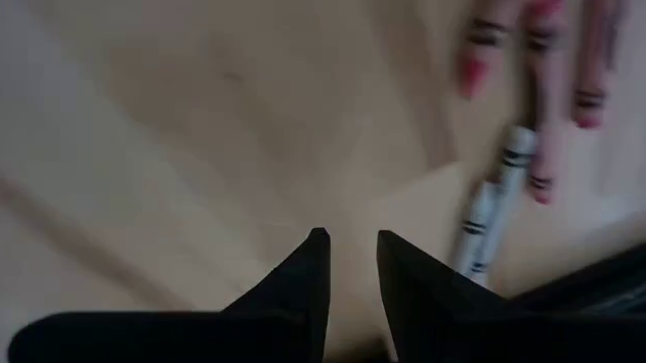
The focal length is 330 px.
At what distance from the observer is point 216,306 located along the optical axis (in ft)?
0.503

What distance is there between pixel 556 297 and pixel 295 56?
0.194 m

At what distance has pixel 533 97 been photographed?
0.120 meters

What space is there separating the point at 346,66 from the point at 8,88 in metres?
0.094

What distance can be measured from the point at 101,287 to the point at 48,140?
0.066 metres

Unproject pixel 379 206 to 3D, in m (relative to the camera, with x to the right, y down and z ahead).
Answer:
(0.023, 0.010, 0.137)

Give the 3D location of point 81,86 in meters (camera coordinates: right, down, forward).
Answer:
(-0.068, -0.027, 0.094)

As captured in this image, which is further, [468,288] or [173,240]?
[173,240]

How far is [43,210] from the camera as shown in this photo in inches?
4.42

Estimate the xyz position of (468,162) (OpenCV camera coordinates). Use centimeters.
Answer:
(5.8, -0.8, 13.2)

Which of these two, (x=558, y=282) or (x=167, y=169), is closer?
(x=167, y=169)

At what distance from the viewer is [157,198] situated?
0.118m

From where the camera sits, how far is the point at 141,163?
10.9cm

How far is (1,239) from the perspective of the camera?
116 mm

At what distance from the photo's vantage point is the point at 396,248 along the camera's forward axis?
3.46 inches

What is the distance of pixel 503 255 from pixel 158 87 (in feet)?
0.555

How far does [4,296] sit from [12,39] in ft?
0.334

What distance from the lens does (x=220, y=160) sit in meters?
0.113

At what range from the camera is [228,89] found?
0.332ft

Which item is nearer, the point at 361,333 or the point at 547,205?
the point at 547,205

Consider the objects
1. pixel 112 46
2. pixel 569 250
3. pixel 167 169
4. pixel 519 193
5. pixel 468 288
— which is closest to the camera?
pixel 468 288

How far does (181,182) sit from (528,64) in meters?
0.126

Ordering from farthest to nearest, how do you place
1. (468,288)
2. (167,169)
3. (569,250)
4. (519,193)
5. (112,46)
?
1. (569,250)
2. (519,193)
3. (167,169)
4. (112,46)
5. (468,288)
